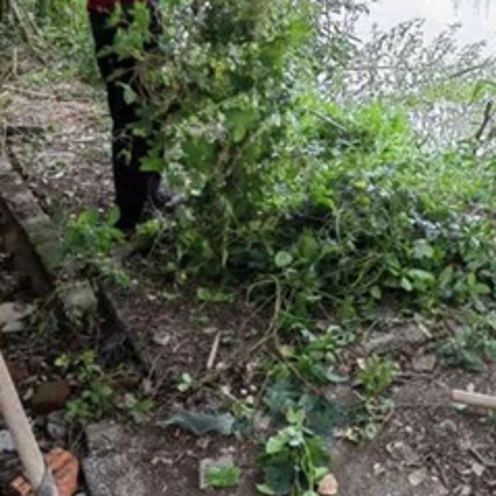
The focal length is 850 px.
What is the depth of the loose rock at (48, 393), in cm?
281.6
